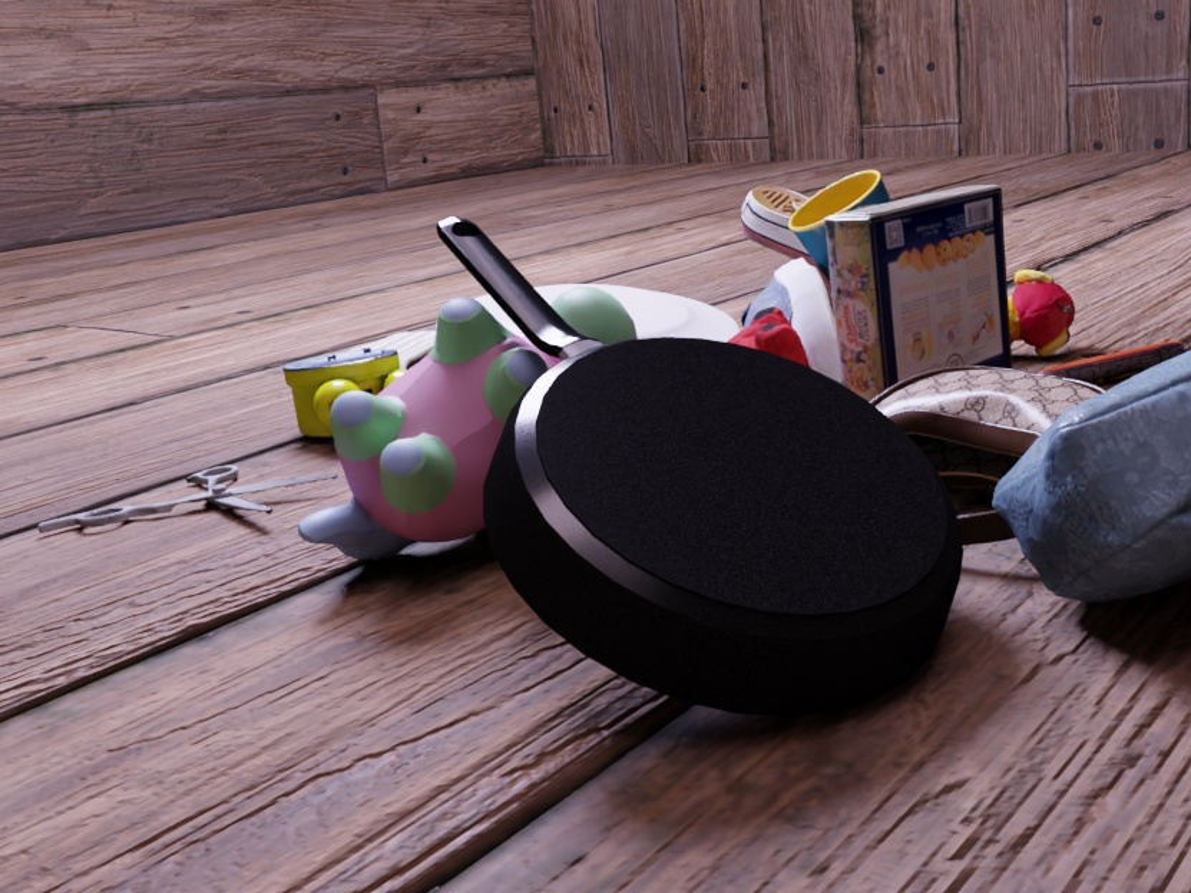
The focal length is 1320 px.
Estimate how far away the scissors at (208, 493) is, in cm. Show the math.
Edges: (37, 530), (335, 476)
Actual size parallel to the image plane ~ 18.6 cm
Size in pixels = sqrt((335 - 37)**2 + (530 - 476)**2) = 303 px
Distance from the camera = focal length * actual size / size in pixels = 1320 * 18.6 / 303 = 81.0 cm
